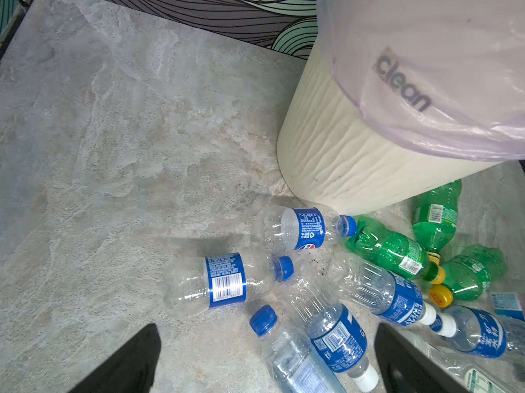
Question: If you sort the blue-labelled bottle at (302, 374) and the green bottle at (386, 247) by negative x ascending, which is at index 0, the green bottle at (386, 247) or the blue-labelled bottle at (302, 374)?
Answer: The green bottle

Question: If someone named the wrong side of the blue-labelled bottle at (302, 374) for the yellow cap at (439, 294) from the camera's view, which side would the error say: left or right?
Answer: Left

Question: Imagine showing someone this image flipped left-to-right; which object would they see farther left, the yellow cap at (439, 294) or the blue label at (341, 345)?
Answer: The yellow cap

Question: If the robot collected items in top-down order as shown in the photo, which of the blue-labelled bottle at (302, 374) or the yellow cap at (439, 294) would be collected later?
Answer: The blue-labelled bottle

